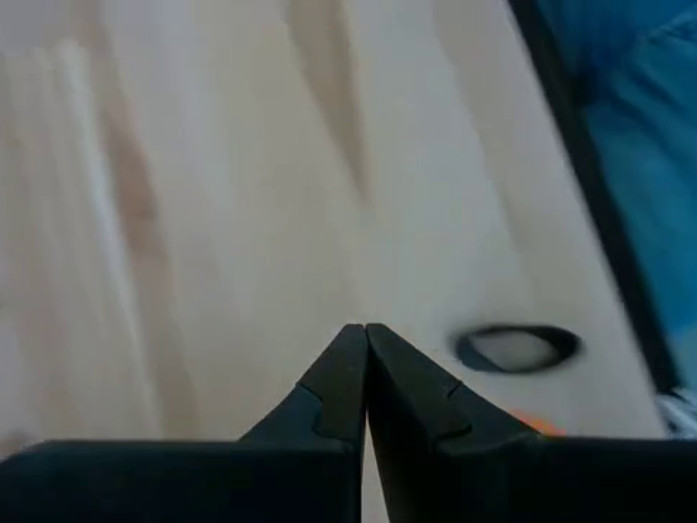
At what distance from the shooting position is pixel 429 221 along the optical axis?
22.6 cm

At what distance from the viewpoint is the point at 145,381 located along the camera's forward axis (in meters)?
0.174

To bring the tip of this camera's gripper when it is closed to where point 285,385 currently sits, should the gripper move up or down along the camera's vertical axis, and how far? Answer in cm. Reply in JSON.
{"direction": "down", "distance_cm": 3.0}

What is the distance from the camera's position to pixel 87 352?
170 mm

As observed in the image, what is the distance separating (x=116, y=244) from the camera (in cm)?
18.2

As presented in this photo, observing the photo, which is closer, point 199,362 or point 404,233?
point 199,362

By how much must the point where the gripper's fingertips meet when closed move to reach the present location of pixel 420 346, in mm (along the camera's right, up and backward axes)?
(27, -18, -101)

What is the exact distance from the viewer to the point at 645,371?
0.244 meters

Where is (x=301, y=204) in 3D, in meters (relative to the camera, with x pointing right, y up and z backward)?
(-0.021, 0.025, -0.209)

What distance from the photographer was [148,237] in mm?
186

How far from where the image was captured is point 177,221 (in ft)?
0.626

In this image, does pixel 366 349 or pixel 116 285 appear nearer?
pixel 366 349

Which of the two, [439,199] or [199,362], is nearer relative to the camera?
[199,362]

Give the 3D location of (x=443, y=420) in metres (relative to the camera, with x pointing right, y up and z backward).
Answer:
(0.013, -0.021, -0.063)

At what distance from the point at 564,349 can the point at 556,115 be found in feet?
0.426

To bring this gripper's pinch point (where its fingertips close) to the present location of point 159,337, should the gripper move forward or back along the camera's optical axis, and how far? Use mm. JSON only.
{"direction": "forward", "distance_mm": 69}

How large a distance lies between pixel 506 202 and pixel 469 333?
0.232 feet

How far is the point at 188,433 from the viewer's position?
0.574ft

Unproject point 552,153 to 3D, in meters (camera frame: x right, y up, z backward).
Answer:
(0.109, 0.058, -0.258)

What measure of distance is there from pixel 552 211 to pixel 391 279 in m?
0.100

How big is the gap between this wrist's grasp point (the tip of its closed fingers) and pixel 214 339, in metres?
0.096

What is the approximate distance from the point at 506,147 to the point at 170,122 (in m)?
0.166

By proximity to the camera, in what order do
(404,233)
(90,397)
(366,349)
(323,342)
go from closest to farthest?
1. (366,349)
2. (90,397)
3. (323,342)
4. (404,233)

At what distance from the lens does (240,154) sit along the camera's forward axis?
205 millimetres

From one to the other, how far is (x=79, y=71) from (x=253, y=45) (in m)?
0.077

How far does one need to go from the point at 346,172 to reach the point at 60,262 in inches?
4.93

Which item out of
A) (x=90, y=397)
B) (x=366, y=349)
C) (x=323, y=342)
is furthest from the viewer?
(x=323, y=342)
